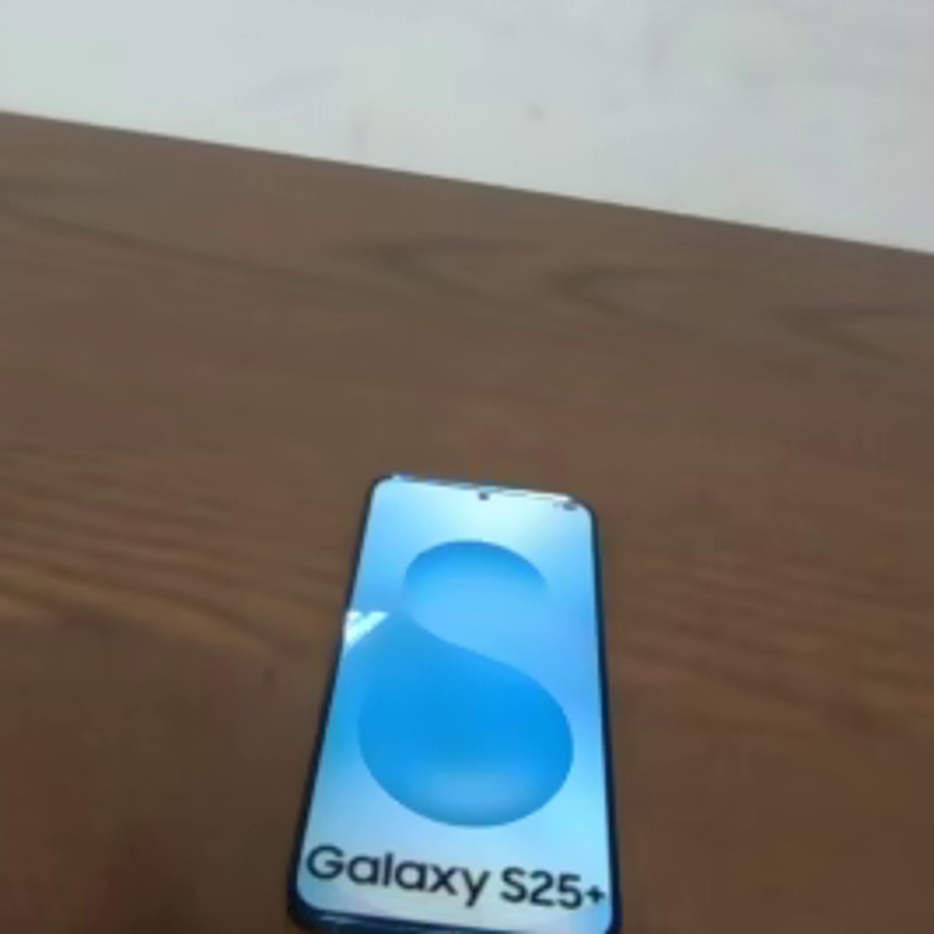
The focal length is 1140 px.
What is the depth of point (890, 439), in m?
0.454
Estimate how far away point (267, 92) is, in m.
0.585
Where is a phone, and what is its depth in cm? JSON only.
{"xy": [460, 820], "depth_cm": 26.9}
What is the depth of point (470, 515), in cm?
36.1
